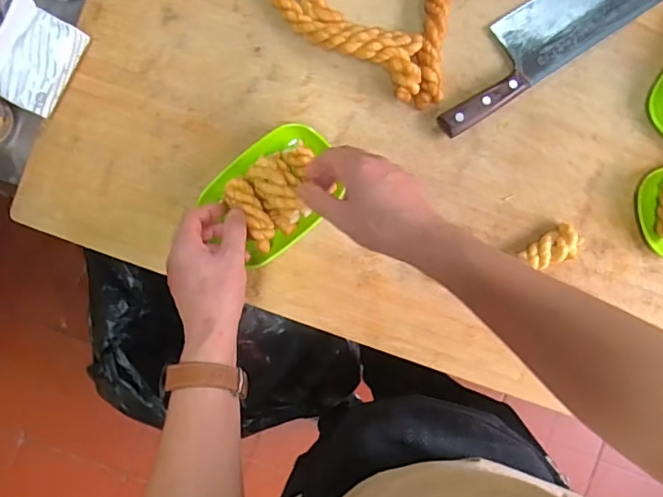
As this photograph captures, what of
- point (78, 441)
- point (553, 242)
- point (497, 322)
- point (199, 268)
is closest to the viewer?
point (497, 322)

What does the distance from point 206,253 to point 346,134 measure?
235 mm

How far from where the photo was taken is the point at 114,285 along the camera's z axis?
0.939 metres

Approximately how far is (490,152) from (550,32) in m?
0.165

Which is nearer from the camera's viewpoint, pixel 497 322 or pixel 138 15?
pixel 497 322

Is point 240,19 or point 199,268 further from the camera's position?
point 240,19

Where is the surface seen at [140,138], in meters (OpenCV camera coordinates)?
(-0.229, -0.132, 0.628)

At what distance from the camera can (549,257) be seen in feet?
1.999

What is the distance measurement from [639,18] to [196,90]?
554 mm

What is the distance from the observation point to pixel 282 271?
63.0cm

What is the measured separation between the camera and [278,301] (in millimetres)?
626

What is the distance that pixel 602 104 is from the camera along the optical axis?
0.649 metres

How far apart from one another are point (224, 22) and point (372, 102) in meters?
0.205

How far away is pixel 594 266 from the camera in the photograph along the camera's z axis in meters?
0.638

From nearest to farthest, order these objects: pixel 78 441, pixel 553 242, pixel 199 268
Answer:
pixel 199 268 → pixel 553 242 → pixel 78 441

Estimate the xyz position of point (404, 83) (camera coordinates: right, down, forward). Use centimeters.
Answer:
(8.5, -19.4, 61.4)

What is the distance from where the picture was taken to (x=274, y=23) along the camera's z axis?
2.084 ft

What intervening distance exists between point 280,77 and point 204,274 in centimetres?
28.1

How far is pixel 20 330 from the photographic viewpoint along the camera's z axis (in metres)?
1.397

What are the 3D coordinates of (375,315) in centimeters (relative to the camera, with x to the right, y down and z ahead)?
(5.3, 8.1, 62.8)

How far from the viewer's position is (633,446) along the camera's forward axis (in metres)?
0.349

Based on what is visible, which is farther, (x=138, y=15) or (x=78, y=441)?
(x=78, y=441)

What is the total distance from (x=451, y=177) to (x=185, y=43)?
14.26 inches
